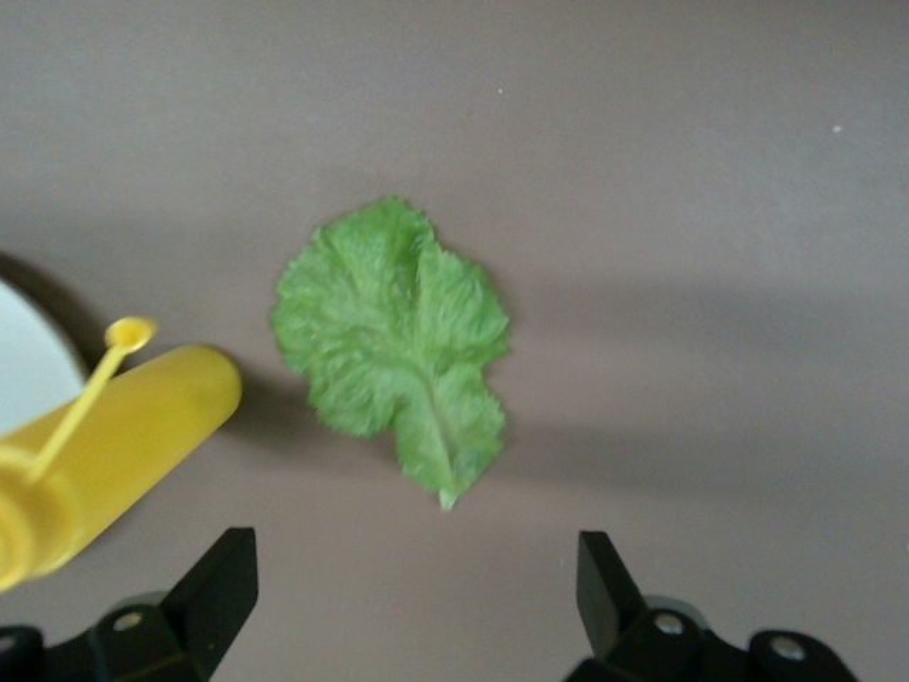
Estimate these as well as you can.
[request] From this vantage point, how far off is the lettuce leaf at (392,323)?
A. 28.1 centimetres B. 9.3 centimetres C. 16.2 centimetres
[reply] A
[request] To point the jaws dead-on at the yellow squeeze bottle at (80,462), how much should they move horizontally and vertically in the gripper's frame?
A. right 11.6 centimetres / up 1.8 centimetres B. left 11.6 centimetres / up 1.8 centimetres
[reply] B
[request] how far do I still have to push forward to be even with the yellow squeeze bottle at (80,462)
A. 2.2 centimetres B. 0.5 centimetres C. 1.0 centimetres
[reply] A
[request] Is the lettuce leaf at (392,323) located on the left relative to the gripper in this image?
A. No B. Yes
[reply] B
